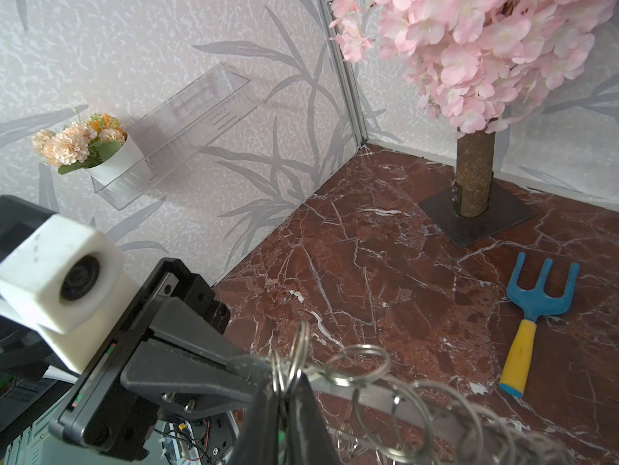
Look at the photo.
Operator: Estimate how far from the lens the matt yellow handle is. I need it in centimetres.
Robot: The matt yellow handle sits about 37.1 centimeters away.
Operator: Quick one: lateral offset from the jaws to the matt yellow handle? I need it in centimetres.
Robot: Just about 33.2 centimeters right.
